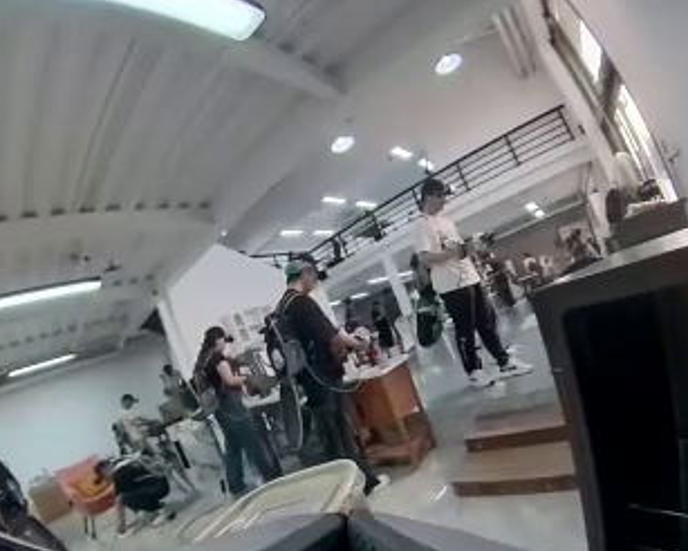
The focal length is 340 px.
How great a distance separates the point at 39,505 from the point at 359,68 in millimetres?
6079

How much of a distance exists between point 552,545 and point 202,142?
347.7 cm

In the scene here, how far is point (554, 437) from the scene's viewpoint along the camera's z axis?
1.672 meters

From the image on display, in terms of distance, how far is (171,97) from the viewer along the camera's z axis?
2.123 metres

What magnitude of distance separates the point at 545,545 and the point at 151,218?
390.1 cm

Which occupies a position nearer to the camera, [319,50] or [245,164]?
[319,50]

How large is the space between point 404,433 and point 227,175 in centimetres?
291.8

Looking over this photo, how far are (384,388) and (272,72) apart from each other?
7.574 ft

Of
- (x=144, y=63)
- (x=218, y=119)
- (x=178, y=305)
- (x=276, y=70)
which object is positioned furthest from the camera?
(x=178, y=305)

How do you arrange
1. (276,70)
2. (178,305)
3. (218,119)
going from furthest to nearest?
(178,305)
(218,119)
(276,70)

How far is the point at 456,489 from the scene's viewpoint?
1.691m

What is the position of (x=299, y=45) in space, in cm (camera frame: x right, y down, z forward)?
(-30.3, -161.0, 224.1)

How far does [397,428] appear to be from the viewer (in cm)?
236.8

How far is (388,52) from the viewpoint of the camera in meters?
2.406

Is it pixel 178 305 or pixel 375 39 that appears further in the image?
pixel 178 305

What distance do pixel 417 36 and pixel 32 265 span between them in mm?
3853

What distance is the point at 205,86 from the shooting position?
2186 mm

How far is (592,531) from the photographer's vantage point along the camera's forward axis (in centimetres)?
40.9

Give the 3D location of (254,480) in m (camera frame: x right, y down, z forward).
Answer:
(-0.907, 2.005, 2.934)

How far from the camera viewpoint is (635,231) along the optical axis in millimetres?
1886

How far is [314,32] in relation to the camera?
7.129 ft

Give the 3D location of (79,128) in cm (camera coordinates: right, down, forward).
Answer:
(-169.9, -103.1, 190.1)

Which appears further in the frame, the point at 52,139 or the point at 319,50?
the point at 319,50
